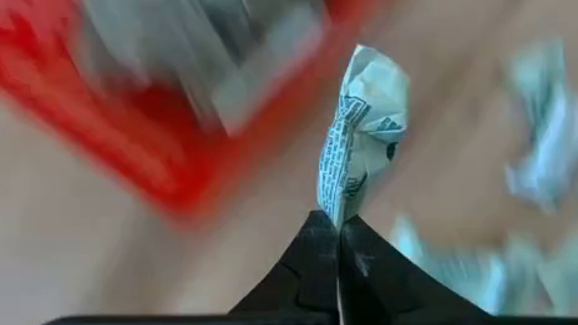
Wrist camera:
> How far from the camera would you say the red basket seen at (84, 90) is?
0.170 metres
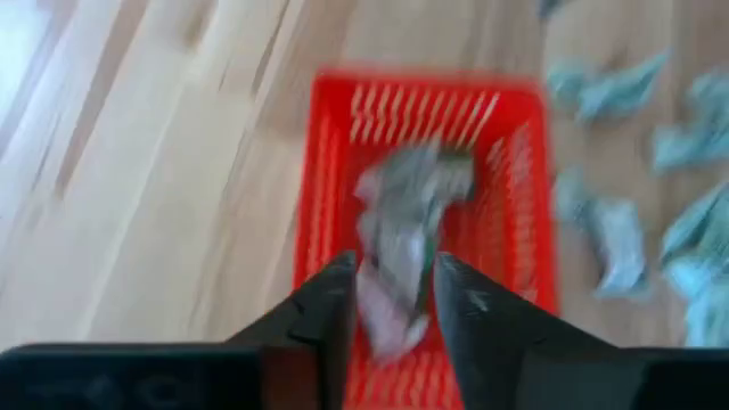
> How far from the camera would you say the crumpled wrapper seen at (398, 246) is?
0.204 metres
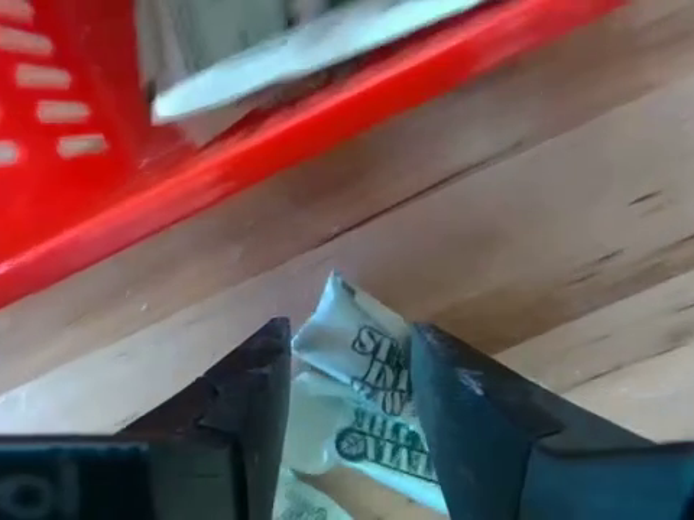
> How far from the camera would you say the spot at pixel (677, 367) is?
0.125 metres
